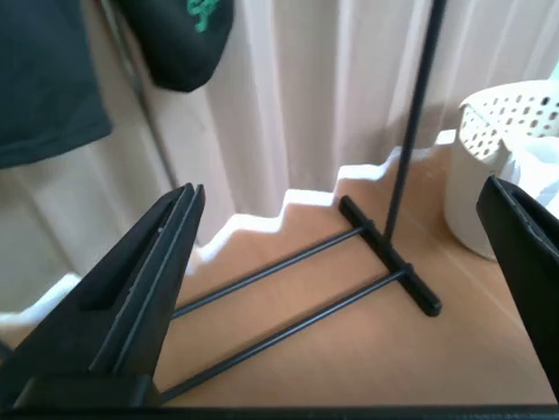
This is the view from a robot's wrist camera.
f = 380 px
Is it the case that the surface at (x=552, y=128) is closer to the camera than the surface at (x=426, y=133)? -> Yes
What's the distance between the surface at (x=376, y=23) and the surface at (x=221, y=116)? Tell me briefly. -> Close to 42.1 cm.
What is the depth value of the surface at (x=376, y=23)? Tell me briefly. -> Approximately 87.1 cm.
The surface at (x=437, y=154) or the surface at (x=335, y=181): which one is nearer the camera? Answer in a sentence. -> The surface at (x=335, y=181) is closer.
How far apart are the surface at (x=335, y=181) and the surface at (x=19, y=335) in real space, point to point? Tell me briefly. -> Somewhere around 84.6 cm.
